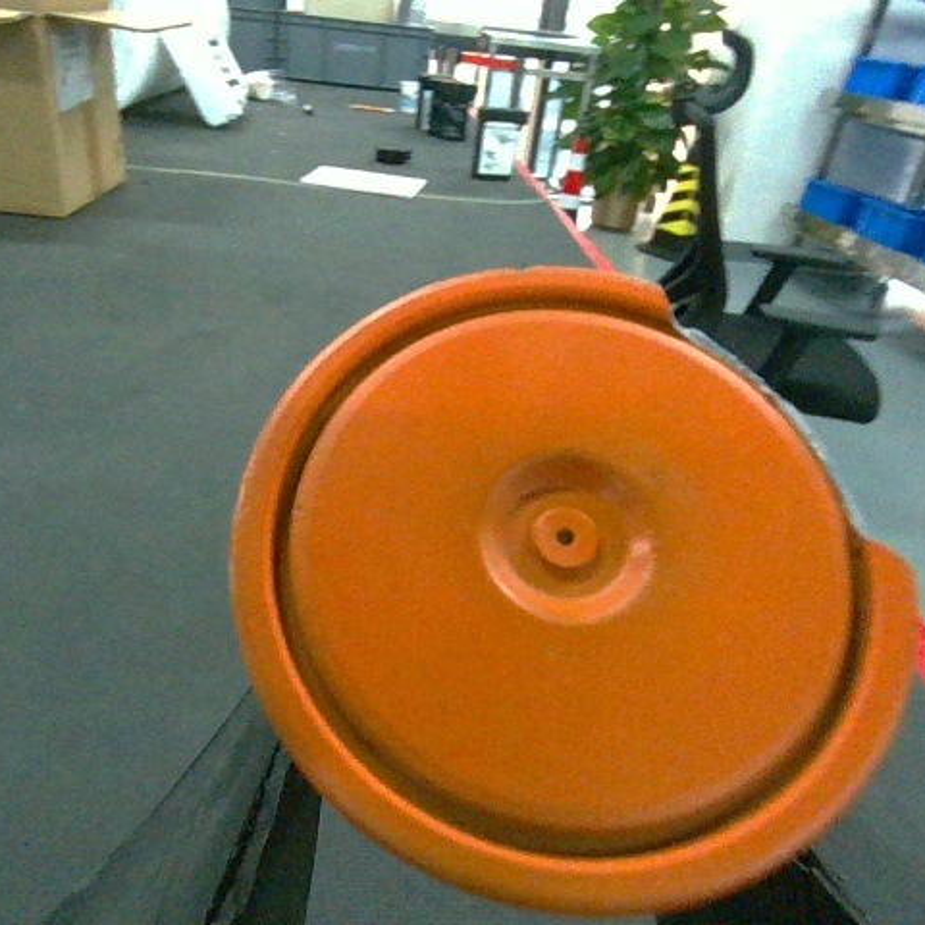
Q: Ignore everything else; how wide is the orange cap near <575, 631>, in cm? Roughly is fine.
A: roughly 5 cm
